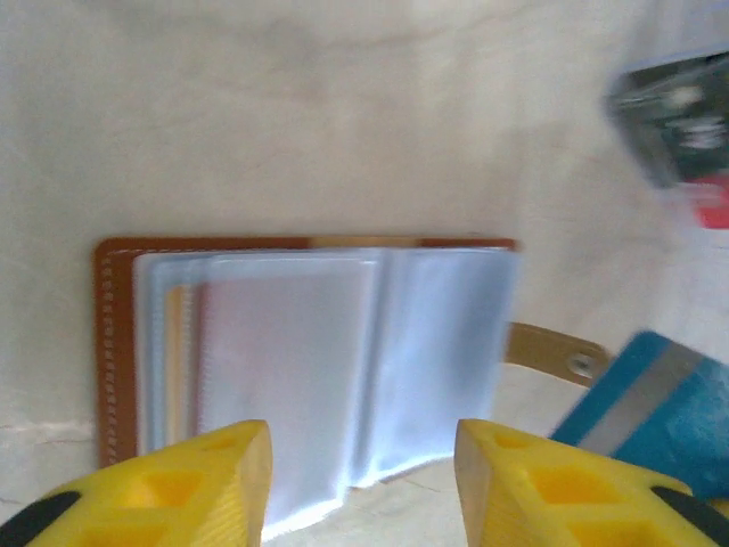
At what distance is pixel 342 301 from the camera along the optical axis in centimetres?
15.0

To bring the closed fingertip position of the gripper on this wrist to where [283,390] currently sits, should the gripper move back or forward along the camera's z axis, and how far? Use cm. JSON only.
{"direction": "forward", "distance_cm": 5.4}

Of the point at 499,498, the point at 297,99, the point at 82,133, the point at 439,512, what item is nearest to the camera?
the point at 499,498

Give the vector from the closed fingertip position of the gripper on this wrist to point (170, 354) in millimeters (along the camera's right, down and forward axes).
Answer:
(-53, -13, 30)

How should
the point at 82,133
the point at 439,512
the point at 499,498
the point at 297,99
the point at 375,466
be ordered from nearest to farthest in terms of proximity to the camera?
the point at 499,498 < the point at 82,133 < the point at 297,99 < the point at 375,466 < the point at 439,512

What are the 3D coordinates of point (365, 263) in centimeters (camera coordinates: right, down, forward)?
(0.2, -0.4, 14.8)

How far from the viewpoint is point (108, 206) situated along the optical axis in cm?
10.5

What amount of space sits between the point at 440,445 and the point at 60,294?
155 mm

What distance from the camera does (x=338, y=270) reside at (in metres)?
0.145

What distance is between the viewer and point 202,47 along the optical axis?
0.107 meters

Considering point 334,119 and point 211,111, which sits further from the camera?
point 334,119

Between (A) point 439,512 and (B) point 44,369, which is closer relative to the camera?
(B) point 44,369

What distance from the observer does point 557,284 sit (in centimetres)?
23.3

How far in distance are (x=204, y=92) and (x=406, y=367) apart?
114mm

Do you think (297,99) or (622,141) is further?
(622,141)

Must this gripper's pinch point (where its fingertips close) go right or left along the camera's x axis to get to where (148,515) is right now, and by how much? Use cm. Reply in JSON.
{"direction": "left", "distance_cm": 2.8}

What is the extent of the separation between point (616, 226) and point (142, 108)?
248mm

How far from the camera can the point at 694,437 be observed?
0.121m

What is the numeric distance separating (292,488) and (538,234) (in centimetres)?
15.3

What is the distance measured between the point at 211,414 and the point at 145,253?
2.12 inches

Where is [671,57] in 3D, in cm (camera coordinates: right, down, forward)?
(13.9, -9.6, 19.6)

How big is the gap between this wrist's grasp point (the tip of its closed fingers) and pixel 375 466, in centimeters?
9.1

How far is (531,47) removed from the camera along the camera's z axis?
0.568ft

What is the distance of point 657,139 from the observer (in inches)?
8.87

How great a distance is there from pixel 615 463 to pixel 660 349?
0.077 m

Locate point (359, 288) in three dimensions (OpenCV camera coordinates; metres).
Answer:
(0.000, 0.005, 0.152)

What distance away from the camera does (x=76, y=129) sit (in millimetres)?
97
